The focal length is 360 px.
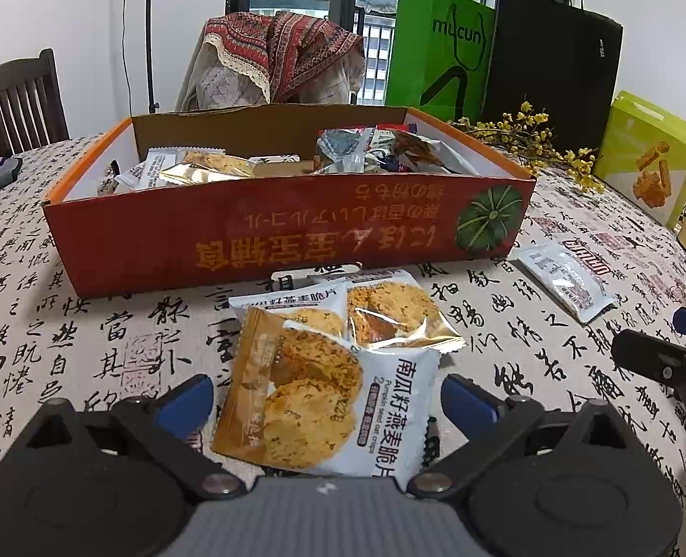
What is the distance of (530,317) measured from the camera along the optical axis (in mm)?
220

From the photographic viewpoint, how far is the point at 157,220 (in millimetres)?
175

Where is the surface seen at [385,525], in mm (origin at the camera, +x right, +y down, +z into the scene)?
(7, 39, 48)

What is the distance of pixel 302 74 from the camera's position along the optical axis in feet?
3.297

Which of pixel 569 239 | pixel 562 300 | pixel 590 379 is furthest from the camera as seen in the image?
pixel 569 239

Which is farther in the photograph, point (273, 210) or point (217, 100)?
point (217, 100)

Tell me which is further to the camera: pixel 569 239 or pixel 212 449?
pixel 569 239

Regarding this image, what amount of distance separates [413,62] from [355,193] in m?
0.472

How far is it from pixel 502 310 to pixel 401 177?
108 mm

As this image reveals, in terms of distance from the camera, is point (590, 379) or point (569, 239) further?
point (569, 239)

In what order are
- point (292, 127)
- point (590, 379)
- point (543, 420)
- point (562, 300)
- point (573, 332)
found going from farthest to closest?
point (292, 127) → point (562, 300) → point (573, 332) → point (590, 379) → point (543, 420)

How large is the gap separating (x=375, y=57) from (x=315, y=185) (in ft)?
10.564

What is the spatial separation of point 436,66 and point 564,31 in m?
0.274

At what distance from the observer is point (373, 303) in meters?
0.195

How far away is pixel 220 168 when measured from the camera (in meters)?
0.215

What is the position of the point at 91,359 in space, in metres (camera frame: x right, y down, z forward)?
(-0.134, 0.043, 0.157)

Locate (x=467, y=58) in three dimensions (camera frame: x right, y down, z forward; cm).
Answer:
(22.5, -39.0, 53.5)

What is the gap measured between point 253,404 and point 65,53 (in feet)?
4.760

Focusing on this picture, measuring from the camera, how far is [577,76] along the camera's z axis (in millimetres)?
491

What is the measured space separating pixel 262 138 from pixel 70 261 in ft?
0.859

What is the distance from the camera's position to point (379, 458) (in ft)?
0.414

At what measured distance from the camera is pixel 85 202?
0.502 ft

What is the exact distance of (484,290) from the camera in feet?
0.785
